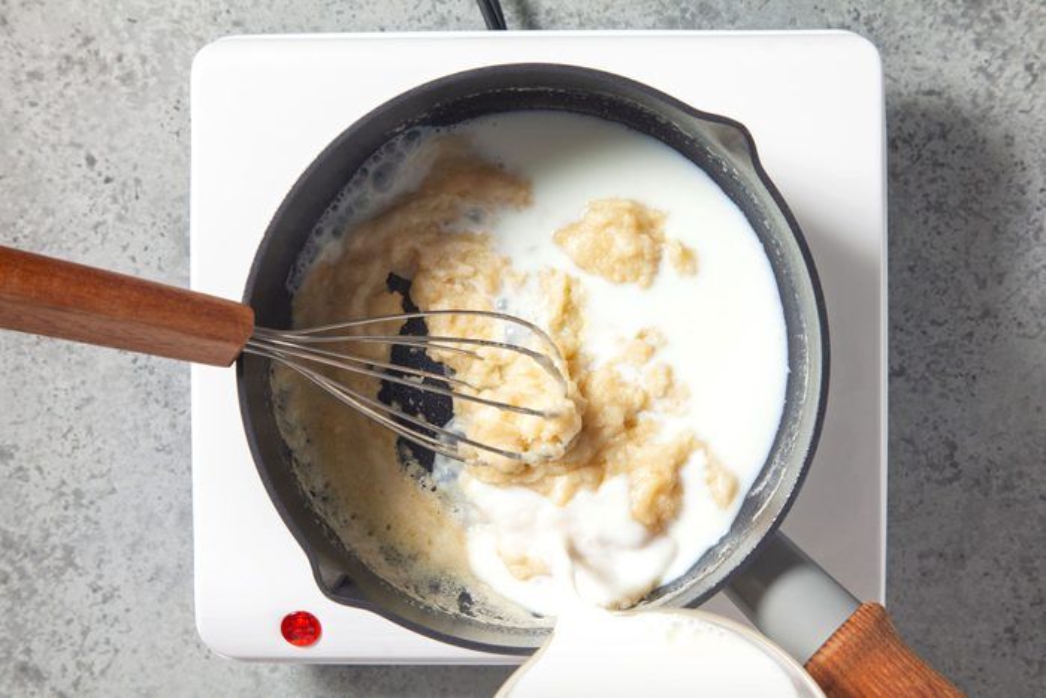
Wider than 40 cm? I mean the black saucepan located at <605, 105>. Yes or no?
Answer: no
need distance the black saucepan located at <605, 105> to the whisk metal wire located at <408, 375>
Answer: approximately 11 cm
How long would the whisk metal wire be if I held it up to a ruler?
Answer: approximately 10 cm
